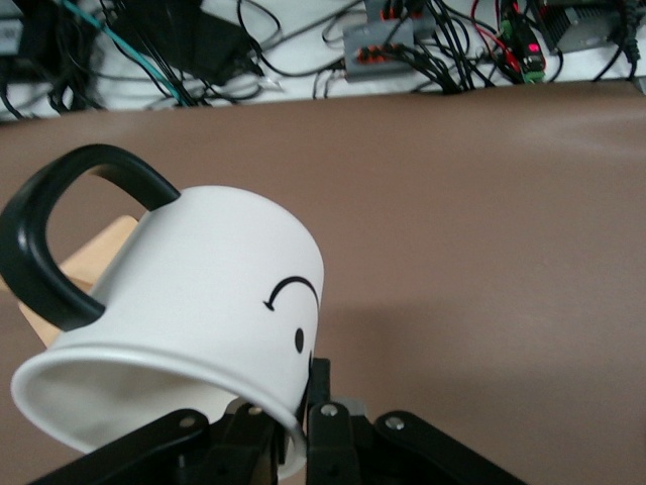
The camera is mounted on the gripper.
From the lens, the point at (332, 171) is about 50.0 cm away.
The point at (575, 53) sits 55.0 cm from the camera.
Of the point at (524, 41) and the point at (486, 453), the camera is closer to the point at (486, 453).
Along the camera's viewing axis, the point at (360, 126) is 51.8 cm out.
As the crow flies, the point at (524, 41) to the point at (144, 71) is 53.2 cm.
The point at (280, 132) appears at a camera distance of 51.8 cm.
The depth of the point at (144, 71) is 55.8 cm.
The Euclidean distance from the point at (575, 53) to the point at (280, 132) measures 43.5 cm.
